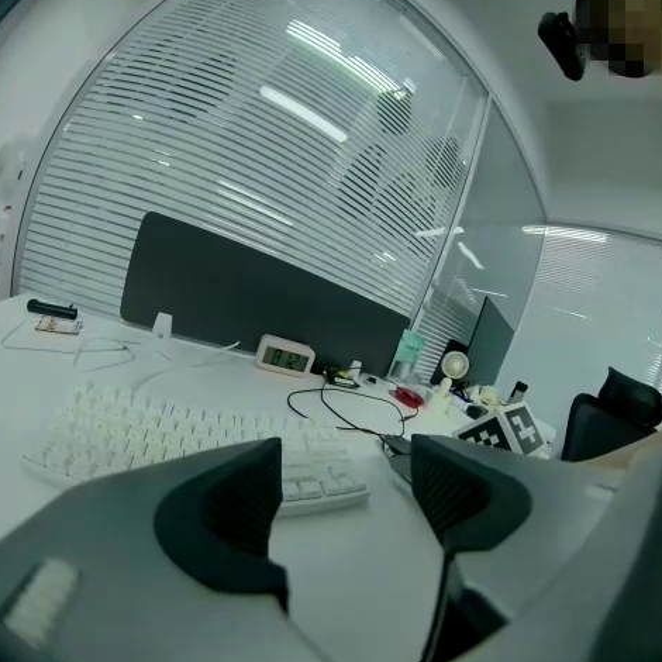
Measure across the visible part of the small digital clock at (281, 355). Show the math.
True size ≈ 13.4 cm
Edges: (259, 349), (311, 365)
Size in the image = √((311 - 259)² + (365 - 349)²) = 54 px
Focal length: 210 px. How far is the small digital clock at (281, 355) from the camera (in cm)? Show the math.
Distance from the camera = focal length × true size / size in the image = 210 × 13.4 / 54 = 52.1 cm
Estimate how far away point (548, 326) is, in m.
1.393
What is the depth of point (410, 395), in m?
0.667
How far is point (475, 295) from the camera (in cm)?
103.5
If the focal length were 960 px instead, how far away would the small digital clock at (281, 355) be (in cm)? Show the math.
Distance from the camera = focal length × true size / size in the image = 960 × 13.4 / 54 = 238.2 cm
